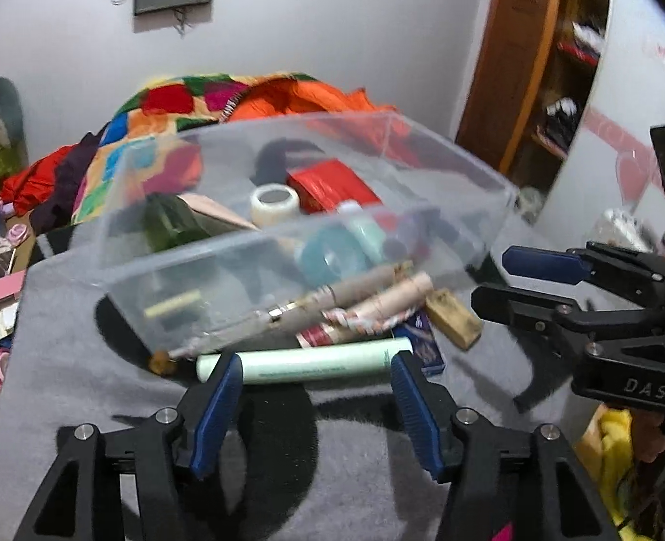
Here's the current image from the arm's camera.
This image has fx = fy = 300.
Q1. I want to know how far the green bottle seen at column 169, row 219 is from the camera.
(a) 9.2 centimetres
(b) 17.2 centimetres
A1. (b) 17.2 centimetres

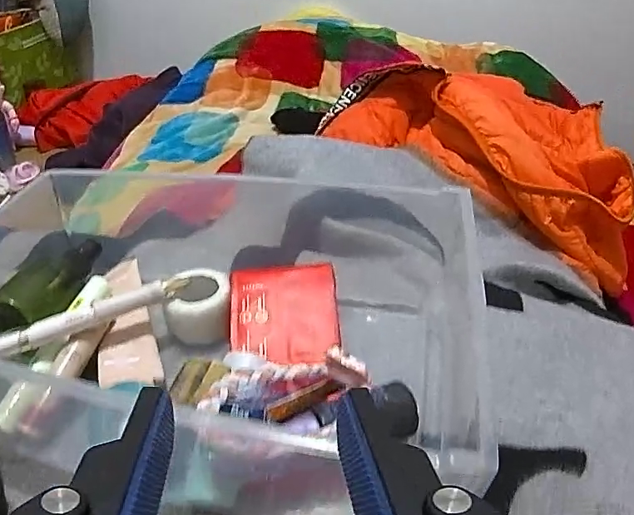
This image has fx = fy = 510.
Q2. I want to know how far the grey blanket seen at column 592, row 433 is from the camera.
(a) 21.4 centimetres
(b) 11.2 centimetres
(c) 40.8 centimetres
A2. (a) 21.4 centimetres

